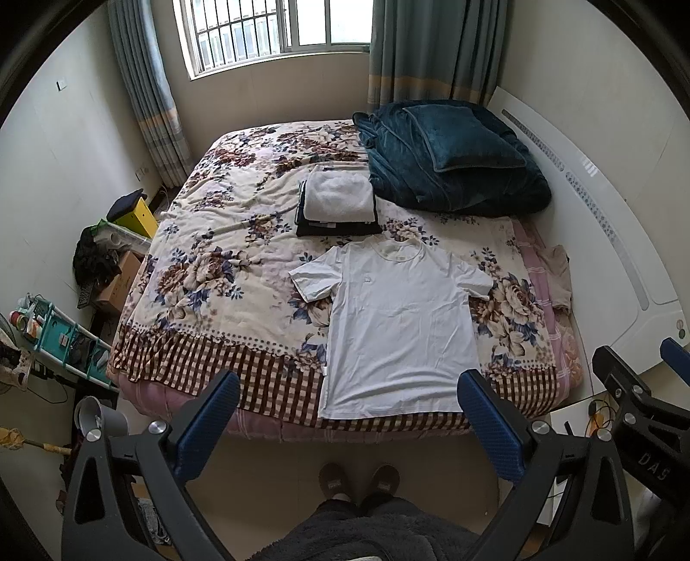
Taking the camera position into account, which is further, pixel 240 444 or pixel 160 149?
pixel 160 149

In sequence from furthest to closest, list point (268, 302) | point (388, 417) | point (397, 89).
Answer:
point (397, 89) > point (268, 302) > point (388, 417)

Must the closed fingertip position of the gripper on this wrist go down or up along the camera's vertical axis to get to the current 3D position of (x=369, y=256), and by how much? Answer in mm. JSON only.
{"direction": "up", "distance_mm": 150}

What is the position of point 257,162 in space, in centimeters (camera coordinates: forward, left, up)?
(112.5, 44.1, 63.1)

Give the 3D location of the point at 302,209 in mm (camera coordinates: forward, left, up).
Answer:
(844, 150, 274)

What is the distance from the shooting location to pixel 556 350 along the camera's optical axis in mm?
667

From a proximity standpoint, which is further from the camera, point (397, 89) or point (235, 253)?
point (397, 89)

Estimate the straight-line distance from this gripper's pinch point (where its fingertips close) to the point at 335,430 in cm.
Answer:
54.7

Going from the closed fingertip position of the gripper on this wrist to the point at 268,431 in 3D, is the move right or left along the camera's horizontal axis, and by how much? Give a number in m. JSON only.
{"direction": "left", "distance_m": 0.201}

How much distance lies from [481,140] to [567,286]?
2.111ft

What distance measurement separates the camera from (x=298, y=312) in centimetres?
73.3

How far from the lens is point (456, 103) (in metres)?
1.087

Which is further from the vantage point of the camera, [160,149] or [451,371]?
[160,149]

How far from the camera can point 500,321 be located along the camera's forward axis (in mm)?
727

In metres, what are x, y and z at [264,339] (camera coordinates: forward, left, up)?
(0.684, 0.226, -0.128)

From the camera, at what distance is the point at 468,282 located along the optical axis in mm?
789

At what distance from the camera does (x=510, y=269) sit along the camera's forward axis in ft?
2.747

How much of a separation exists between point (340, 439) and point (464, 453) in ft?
2.091

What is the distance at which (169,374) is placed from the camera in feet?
1.974

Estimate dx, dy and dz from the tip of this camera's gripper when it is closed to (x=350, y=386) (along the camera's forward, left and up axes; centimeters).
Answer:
(49.4, -0.6, -19.5)

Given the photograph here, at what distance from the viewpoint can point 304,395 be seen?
61.0cm

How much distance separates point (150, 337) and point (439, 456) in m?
1.131

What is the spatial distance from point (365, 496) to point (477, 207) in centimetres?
119.4

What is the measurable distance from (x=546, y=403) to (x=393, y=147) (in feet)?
3.681

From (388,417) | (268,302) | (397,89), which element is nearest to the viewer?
(388,417)

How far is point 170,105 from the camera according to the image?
1090 millimetres

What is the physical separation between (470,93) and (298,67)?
1.074 metres
